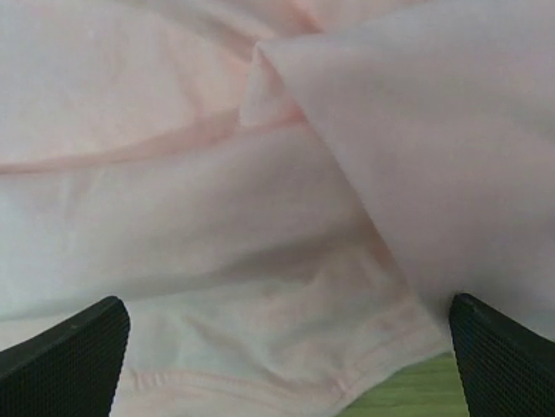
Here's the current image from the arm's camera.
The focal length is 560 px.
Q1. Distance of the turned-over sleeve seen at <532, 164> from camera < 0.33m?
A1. Yes.

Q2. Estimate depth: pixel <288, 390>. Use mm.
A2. 229mm.

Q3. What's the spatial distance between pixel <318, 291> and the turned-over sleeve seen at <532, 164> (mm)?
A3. 94mm.

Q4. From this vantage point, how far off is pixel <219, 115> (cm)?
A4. 20.5cm.

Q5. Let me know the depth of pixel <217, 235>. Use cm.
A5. 19.3cm.

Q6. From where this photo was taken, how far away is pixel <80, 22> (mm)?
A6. 215mm.

